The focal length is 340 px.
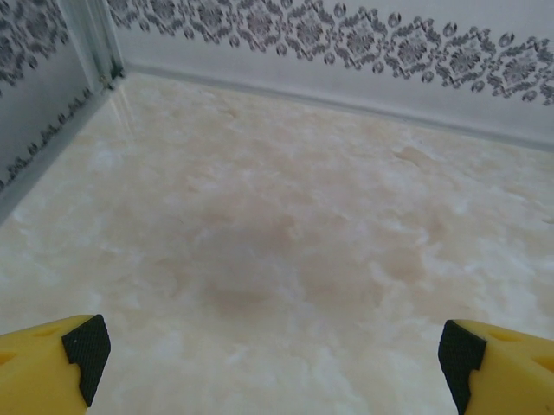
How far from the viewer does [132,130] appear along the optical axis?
1.238 ft

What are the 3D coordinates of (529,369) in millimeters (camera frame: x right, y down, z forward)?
(49, 30, 64)

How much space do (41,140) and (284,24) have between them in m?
0.319

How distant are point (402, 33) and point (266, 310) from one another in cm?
32.8

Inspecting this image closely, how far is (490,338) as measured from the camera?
0.077 metres

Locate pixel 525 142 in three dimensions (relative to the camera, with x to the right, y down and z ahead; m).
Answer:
(0.311, -0.083, 0.411)

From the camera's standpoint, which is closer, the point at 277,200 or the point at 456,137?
the point at 277,200

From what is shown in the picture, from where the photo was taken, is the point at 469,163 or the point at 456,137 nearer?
the point at 469,163

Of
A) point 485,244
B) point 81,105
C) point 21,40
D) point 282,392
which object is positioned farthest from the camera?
point 81,105

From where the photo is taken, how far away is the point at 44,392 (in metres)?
0.070

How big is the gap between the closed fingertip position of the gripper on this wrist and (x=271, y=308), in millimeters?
178

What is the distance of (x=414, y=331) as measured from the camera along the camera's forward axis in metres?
0.262

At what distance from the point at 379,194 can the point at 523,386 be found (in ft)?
0.954

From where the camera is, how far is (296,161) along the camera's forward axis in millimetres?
365

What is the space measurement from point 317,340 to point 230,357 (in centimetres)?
6.5

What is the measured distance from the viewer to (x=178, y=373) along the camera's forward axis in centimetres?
23.3

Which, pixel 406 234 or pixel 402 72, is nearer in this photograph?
pixel 406 234

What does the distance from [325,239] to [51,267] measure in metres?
0.230

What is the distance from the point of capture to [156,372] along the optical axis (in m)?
0.233

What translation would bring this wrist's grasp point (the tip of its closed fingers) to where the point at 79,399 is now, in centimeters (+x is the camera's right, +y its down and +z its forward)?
(-4.8, 1.2, -1.2)

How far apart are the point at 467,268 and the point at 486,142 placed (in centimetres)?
19.0

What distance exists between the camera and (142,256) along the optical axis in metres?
0.285

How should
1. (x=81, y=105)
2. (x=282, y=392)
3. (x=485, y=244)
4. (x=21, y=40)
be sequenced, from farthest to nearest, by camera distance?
(x=81, y=105)
(x=21, y=40)
(x=485, y=244)
(x=282, y=392)

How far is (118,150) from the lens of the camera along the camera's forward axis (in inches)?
14.03

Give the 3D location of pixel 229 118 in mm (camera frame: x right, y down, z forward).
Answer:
(-49, -109, 400)

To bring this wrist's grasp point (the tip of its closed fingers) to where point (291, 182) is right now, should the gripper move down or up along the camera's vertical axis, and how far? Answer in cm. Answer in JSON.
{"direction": "up", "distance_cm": 6.2}

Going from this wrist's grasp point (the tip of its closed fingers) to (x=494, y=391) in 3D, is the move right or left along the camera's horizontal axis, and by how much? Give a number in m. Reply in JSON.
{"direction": "right", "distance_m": 0.047}
